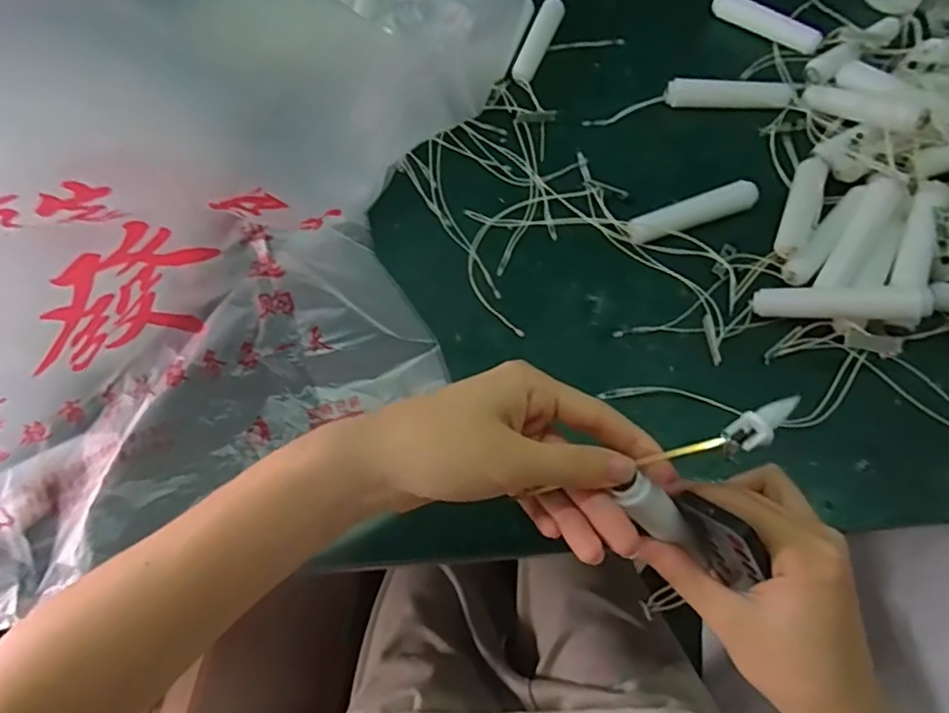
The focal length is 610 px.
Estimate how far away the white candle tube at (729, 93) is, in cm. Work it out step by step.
Edge pixels: (665, 92), (795, 94)
Actual size ≈ 9.9 cm
Apparent size = √((795 - 665)² + (94 - 92)²) = 130 px
Distance = focal length × actual size / apparent size = 610 × 9.9 / 130 = 46.5 cm
